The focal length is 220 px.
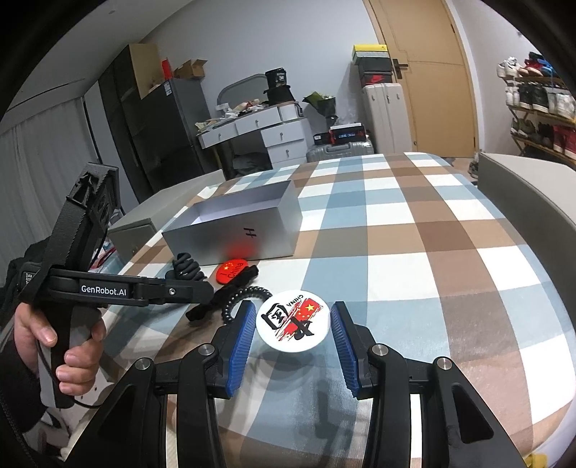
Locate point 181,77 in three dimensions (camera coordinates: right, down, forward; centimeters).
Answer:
(-119.2, -182.5, 159.6)

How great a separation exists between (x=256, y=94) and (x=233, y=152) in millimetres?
684

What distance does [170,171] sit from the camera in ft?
6.527

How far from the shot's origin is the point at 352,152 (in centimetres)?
134.5

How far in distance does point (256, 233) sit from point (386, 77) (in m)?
1.757

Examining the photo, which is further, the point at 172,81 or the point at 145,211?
the point at 172,81

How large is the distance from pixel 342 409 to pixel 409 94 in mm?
2321

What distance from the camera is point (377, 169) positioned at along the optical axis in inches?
17.96

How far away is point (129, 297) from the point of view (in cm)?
11.0

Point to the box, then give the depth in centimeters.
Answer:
(234, 227), 24.9 centimeters

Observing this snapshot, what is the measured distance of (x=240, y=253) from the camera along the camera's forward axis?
271 mm

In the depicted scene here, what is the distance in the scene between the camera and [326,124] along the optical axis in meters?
1.795

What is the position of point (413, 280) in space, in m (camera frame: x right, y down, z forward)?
(0.108, 0.029, 0.179)

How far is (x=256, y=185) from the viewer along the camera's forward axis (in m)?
0.580

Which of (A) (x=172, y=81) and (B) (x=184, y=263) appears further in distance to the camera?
(A) (x=172, y=81)

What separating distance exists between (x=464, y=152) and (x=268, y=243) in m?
2.458

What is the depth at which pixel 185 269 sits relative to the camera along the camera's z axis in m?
0.233

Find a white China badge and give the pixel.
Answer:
(291, 324)

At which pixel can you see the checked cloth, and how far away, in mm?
[414, 252], 208 mm

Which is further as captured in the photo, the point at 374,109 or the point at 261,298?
the point at 374,109
